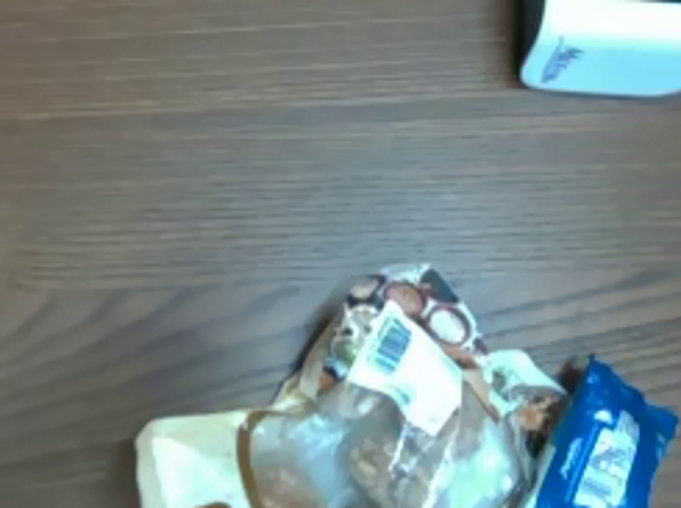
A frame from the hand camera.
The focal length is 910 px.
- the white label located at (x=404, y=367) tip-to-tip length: 0.049 m
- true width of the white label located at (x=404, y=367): 0.032 m
